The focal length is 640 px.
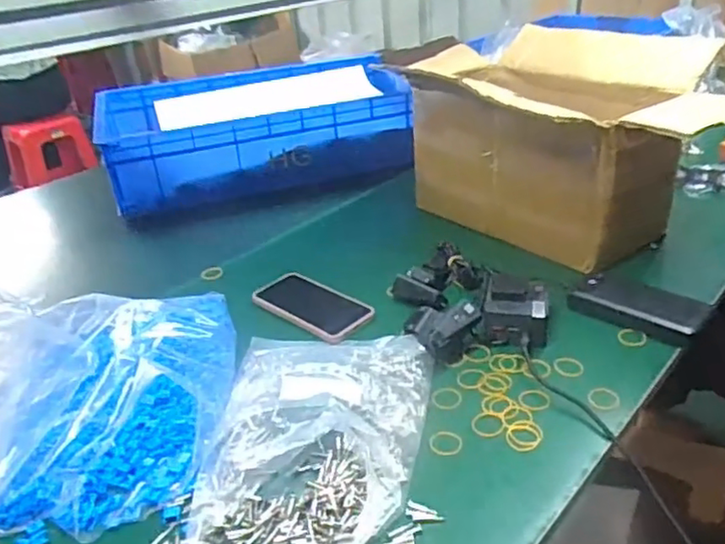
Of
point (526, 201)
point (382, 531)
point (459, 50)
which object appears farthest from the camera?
point (459, 50)

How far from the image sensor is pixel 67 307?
0.751 metres

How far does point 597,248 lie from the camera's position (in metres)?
0.865

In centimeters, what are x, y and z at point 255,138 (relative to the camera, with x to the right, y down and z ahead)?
(-20.2, -25.2, 120.6)

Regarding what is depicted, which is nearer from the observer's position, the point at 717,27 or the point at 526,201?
the point at 526,201

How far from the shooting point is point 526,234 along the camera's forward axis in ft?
3.092

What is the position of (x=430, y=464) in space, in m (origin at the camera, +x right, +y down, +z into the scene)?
(0.062, 0.177, 0.590)

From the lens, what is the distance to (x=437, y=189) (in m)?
1.055

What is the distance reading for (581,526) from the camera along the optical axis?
936 mm

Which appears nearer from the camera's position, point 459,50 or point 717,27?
point 459,50

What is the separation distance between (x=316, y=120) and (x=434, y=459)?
79.5 cm

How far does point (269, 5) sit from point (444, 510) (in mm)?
585

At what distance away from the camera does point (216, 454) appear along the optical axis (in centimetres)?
60.4

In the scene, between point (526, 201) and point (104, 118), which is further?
point (104, 118)

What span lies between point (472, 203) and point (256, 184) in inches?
18.92

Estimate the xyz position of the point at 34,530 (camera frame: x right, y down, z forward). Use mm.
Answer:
(-296, 233, 579)

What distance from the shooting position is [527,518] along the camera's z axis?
53.3 cm

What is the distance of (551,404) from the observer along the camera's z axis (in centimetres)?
65.5

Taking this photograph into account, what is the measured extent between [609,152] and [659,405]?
944 millimetres

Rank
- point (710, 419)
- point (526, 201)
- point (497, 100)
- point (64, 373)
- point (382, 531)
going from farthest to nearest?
point (710, 419), point (526, 201), point (497, 100), point (64, 373), point (382, 531)

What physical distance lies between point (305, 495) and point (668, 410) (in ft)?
4.040

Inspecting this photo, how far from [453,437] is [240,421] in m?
0.216

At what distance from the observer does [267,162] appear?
1.235 meters
